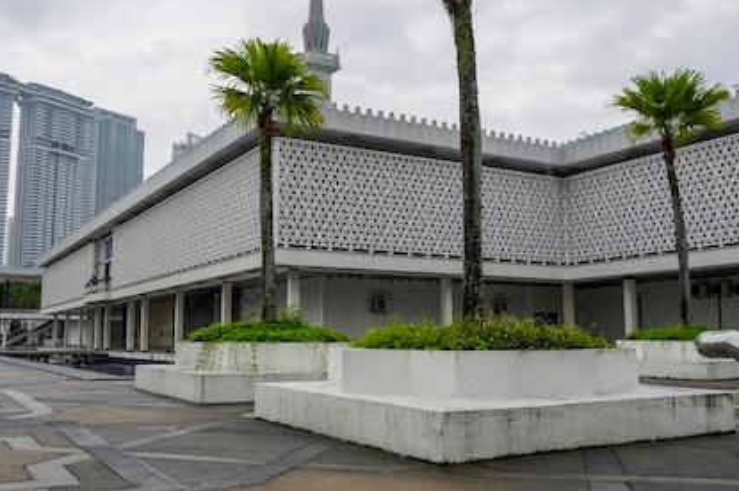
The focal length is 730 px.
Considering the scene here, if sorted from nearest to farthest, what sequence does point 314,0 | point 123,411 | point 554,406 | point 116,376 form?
point 554,406 < point 123,411 < point 116,376 < point 314,0

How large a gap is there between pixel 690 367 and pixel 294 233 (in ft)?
54.0

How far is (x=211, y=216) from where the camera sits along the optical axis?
37.6 m

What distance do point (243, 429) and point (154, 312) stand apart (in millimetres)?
53162

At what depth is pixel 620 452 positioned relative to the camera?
7.80 metres

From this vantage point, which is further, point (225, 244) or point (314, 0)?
point (314, 0)

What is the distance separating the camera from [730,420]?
929 centimetres

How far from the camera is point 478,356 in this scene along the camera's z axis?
824 centimetres

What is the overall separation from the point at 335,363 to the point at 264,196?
7126 millimetres

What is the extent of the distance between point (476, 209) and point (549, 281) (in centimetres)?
3168

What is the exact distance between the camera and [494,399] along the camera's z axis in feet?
27.0

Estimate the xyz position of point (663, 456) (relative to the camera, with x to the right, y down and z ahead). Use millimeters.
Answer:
(3009, 2162, 7624)

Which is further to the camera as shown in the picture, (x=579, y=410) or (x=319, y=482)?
(x=579, y=410)

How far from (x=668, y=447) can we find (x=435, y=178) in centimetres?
2861

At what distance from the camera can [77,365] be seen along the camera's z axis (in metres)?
33.4

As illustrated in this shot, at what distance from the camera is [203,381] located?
13.2 m

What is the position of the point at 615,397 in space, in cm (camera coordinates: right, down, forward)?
(290, 180, 877)

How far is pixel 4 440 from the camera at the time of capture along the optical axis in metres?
8.33

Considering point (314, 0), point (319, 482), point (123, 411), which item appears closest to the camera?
point (319, 482)

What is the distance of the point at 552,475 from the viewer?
21.5 feet

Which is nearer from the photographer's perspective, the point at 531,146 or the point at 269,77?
the point at 269,77

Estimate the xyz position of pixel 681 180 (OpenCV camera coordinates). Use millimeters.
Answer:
(14710, -3079, 35010)

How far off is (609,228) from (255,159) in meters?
18.7
